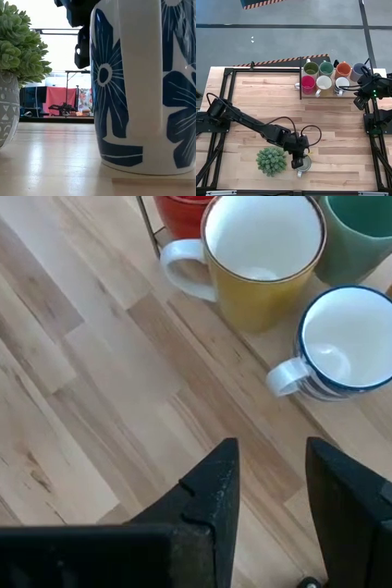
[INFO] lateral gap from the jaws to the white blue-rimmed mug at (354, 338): 92 millimetres to the right
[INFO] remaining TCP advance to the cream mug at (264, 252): 196 millimetres
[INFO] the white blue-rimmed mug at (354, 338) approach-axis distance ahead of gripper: 225 millimetres
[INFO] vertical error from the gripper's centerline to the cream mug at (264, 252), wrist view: 62 millimetres up
